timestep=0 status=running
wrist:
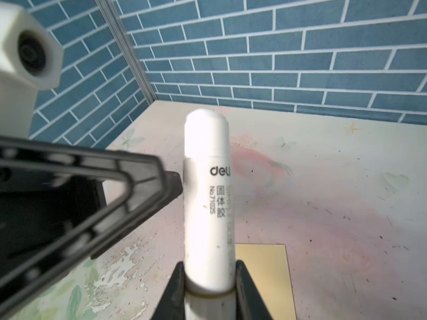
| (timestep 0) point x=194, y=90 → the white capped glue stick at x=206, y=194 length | 62 centimetres |
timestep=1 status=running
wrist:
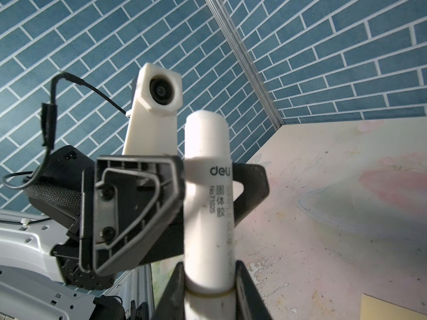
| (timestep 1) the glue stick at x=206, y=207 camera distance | 8 centimetres |
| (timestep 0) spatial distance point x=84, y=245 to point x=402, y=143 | 51 centimetres |
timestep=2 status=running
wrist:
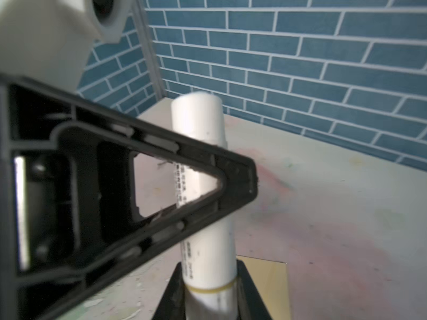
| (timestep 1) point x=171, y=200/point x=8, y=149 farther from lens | Point x=8, y=149 |
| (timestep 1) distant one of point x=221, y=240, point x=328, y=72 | Point x=328, y=72 |
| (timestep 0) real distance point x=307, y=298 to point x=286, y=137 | 31 centimetres |
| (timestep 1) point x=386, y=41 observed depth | 39 centimetres |
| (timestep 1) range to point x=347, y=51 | 46 centimetres |
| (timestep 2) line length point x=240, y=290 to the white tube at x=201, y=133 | 6 centimetres |
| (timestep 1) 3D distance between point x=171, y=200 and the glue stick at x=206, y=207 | 2 centimetres |
